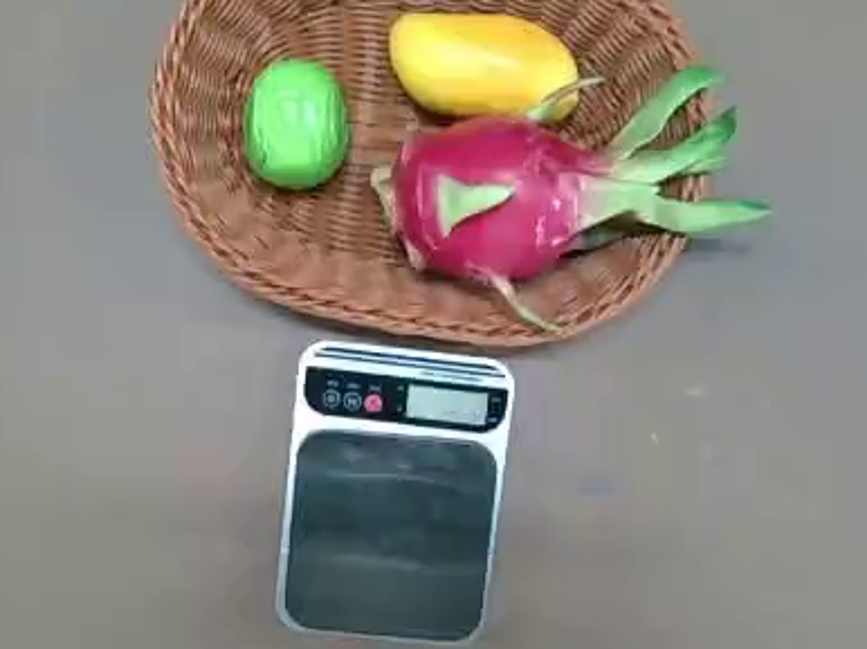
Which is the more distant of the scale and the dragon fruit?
scale

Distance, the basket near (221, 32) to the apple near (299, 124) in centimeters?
9.2

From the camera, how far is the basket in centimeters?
54.9

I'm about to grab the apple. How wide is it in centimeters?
6.5

